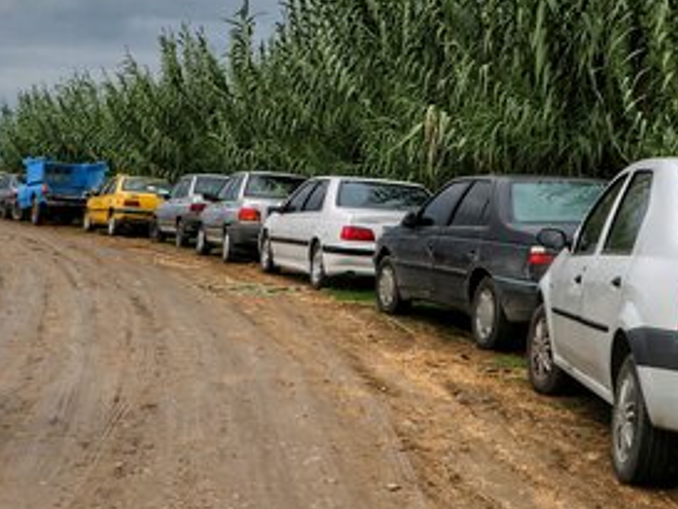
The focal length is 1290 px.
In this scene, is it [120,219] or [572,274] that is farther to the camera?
[120,219]

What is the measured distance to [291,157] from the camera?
1037 inches

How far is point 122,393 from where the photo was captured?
8.99 m

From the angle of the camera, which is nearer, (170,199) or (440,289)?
(440,289)

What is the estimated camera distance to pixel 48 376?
9714 millimetres

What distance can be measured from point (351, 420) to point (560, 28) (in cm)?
871

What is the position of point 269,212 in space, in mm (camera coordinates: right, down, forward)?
(-1115, -683, 20862)

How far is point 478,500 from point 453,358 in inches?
193

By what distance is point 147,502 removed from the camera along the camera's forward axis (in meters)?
6.08

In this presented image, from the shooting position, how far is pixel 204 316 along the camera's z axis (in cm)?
1367

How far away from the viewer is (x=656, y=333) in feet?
20.6

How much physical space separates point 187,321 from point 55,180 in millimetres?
29483

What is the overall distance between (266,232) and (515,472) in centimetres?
1353

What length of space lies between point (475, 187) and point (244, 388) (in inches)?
160

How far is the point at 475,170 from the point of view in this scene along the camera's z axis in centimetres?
1804

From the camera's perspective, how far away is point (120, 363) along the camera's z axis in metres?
10.3

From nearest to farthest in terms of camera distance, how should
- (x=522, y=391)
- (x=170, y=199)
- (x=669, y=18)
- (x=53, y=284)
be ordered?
(x=522, y=391), (x=669, y=18), (x=53, y=284), (x=170, y=199)

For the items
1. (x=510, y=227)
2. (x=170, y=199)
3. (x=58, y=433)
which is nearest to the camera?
(x=58, y=433)

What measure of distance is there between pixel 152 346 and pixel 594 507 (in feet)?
19.1

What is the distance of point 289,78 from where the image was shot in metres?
25.0

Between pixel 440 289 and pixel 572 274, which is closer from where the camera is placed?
pixel 572 274

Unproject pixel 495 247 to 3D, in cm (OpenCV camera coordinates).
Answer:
(140, -7, 1148)

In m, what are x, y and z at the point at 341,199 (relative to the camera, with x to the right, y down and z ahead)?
(0.04, -0.74, 17.42)
